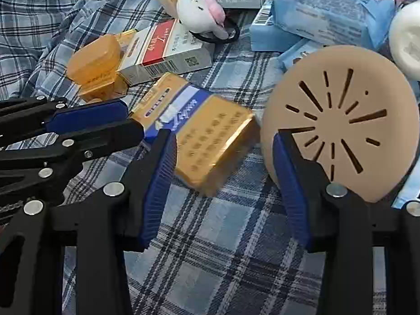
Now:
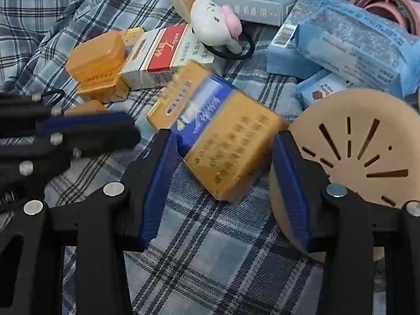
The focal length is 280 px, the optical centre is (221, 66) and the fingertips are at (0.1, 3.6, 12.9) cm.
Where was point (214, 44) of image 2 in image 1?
[201, 31]
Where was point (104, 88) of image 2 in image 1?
[104, 86]
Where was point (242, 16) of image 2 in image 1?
[225, 4]
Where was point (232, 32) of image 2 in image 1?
[216, 19]
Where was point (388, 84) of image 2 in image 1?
[359, 39]
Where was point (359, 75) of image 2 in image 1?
[332, 36]
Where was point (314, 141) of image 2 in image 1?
[297, 98]
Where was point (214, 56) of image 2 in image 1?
[202, 42]
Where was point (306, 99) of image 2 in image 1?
[287, 66]
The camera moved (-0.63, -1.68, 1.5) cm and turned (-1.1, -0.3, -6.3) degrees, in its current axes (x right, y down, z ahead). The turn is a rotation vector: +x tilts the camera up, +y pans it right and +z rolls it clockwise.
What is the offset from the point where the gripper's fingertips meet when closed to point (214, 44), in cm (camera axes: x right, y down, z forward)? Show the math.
Match in image 1: (201, 31)
Lens distortion: small
Without the rotation = (201, 31) rotated by (1.1, 0.3, 6.3) degrees = (207, 24)
Shift in y = 24 − 44 = -20 px
Pixels from centre = 24 − 66 = -42 px
Depth = (focal length × move down − pixels from centre × move ahead) / shift = (280 × (-1.68) − (-42) × 1.5) / (-20) = (-470.4 − (-63)) / (-20) = -407.4 / (-20) = 20.4 cm
Right of the camera = (x − centre x) × depth / focal length = (214 − 221) × 20.4 / 280 = -0.5 cm
Down from the camera = (y − centre y) × depth / focal length = (44 − 66) × 20.4 / 280 = -1.6 cm
From the fingertips = (right, down, depth) − fingertips = (-0.5, -1.6, 20.4) − (0.1, 3.6, 12.9) = (-0.6, -5.2, 7.5) cm
Is that point where the fingertips would close? no
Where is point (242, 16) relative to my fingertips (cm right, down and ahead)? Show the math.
Match in image 1: (225, 4)
Lens distortion: small
Without the rotation = (225, 4) rotated by (1.1, 0.3, 6.3) degrees = (234, -1)
Shift in y = -1 − 16 = -17 px
Pixels from centre = -1 − 66 = -67 px
Depth = (focal length × move down − pixels from centre × move ahead) / shift = (280 × (-1.68) − (-67) × 1.5) / (-17) = (-470.4 − (-100.5)) / (-17) = -369.9 / (-17) = 21.8 cm
Right of the camera = (x − centre x) × depth / focal length = (242 − 221) × 21.8 / 280 = 1.6 cm
Down from the camera = (y − centre y) × depth / focal length = (16 − 66) × 21.8 / 280 = -3.9 cm
From the fingertips = (right, down, depth) − fingertips = (1.6, -3.9, 21.8) − (0.1, 3.6, 12.9) = (1.5, -7.5, 8.9) cm
Is that point where the fingertips would close? no
